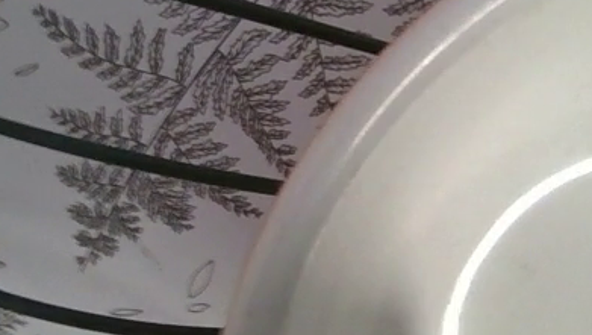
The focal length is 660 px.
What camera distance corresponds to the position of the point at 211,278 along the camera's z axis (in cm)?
13.8

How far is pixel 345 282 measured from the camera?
103mm

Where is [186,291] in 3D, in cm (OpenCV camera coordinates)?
(-2.3, 2.6, 13.9)

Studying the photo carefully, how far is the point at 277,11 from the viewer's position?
0.130 meters

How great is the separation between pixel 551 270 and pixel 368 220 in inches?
1.69

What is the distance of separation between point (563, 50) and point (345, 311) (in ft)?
0.169

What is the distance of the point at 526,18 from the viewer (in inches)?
3.66

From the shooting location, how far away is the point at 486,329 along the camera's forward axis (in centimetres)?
12.3

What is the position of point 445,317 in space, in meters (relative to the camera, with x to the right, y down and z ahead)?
(0.027, 0.027, 0.119)

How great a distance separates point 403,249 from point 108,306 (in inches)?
2.67

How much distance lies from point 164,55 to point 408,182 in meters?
0.059

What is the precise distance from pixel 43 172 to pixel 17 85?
19 mm

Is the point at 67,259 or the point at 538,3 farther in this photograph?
the point at 67,259

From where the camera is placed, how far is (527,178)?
11.5cm

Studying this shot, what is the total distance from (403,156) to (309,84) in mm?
40

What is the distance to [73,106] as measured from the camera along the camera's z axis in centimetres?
13.3

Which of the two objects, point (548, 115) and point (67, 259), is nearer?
point (548, 115)

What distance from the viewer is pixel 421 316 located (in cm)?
11.6

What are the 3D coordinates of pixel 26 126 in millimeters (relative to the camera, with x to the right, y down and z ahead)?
(-57, -9, 134)

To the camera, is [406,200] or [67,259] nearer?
[406,200]

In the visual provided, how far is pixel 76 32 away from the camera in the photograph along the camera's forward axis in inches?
5.16
